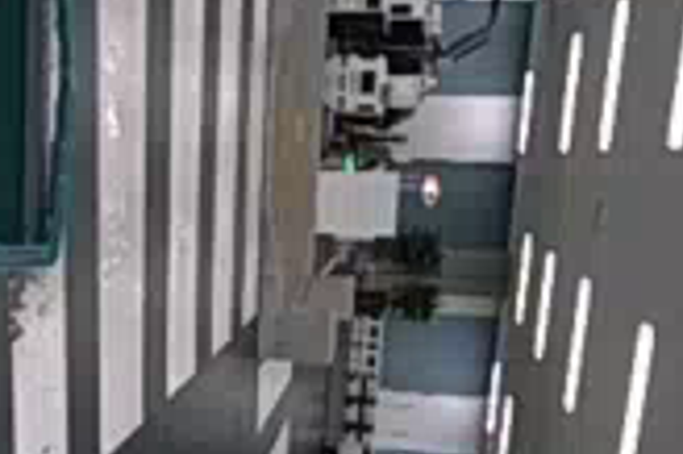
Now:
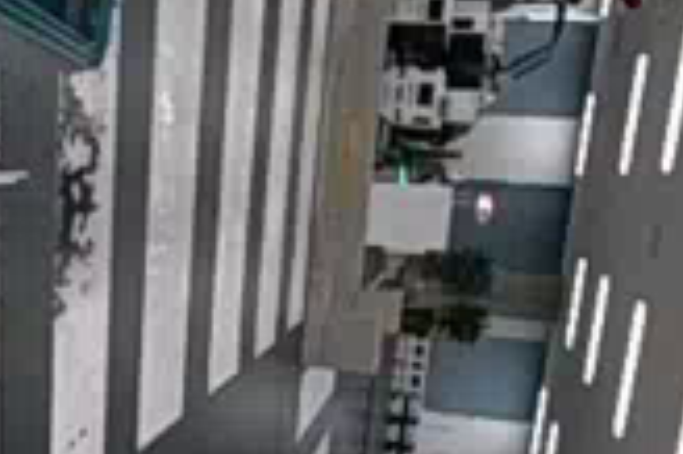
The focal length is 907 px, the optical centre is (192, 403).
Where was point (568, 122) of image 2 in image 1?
[508, 101]
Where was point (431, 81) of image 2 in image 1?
[372, 68]
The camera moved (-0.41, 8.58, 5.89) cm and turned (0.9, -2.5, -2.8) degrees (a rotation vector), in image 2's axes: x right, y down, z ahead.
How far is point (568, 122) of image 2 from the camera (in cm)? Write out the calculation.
Same point in image 1: (508, 101)
Lens distortion: small
Without the rotation = (508, 101) rotated by (-0.9, 2.5, 2.8) degrees = (566, 129)
Parallax in y = 129 - 122 = 7 px, too small to triangulate
Depth ≈ 1223.5 cm
